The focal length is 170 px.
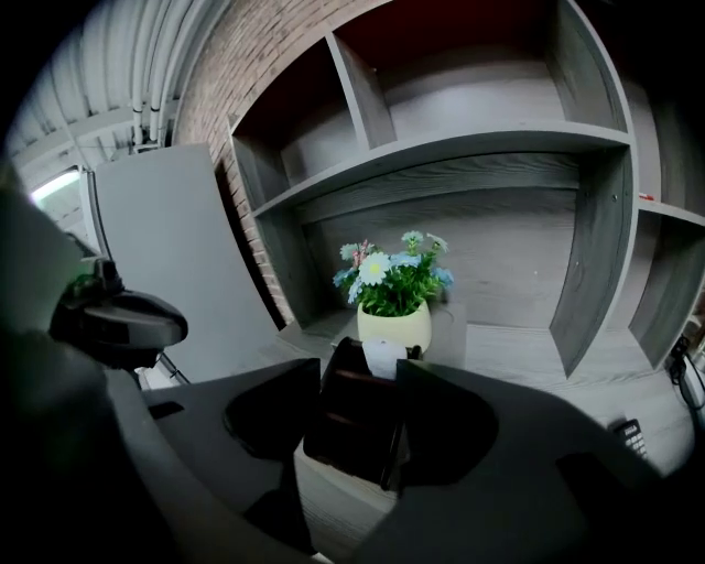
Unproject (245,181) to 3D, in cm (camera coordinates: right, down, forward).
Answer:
(-25.7, -23.1, 31.1)

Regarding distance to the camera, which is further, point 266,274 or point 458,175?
point 266,274

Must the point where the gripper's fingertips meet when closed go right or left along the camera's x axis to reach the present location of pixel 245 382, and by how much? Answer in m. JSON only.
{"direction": "left", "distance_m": 0.035}

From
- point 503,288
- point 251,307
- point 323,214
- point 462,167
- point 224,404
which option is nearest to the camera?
point 224,404

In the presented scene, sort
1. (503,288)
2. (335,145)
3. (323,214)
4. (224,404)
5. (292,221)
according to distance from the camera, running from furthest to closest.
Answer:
(292,221)
(323,214)
(335,145)
(503,288)
(224,404)

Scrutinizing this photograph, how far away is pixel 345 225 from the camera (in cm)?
38.7

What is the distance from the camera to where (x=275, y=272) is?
0.398 m

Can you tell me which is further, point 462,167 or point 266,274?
point 266,274

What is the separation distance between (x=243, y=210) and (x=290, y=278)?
47.7cm

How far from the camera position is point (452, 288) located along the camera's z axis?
0.323 m

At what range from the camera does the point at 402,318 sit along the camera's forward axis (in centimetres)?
22.4

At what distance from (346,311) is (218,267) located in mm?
570

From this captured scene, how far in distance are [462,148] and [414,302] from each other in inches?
8.28

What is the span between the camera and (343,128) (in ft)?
0.905

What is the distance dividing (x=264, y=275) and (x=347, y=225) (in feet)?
1.954

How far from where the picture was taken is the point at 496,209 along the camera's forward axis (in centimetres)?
21.6

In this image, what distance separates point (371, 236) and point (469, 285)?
234 mm

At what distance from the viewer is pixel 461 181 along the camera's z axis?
0.213 metres

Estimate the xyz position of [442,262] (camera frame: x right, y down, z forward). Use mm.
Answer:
(173, -36, 311)

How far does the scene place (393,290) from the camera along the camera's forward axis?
215 millimetres

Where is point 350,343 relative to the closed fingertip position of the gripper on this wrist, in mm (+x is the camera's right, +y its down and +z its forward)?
(0, 32, 113)

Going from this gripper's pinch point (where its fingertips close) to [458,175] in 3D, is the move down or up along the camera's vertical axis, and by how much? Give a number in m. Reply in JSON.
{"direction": "up", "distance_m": 0.217}

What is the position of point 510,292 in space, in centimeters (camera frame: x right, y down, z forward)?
(30.2, 2.3, 25.7)

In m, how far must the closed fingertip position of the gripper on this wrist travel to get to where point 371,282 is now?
0.082

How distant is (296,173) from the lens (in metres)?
0.385

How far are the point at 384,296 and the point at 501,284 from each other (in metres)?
0.248

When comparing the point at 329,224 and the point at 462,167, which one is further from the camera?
the point at 329,224
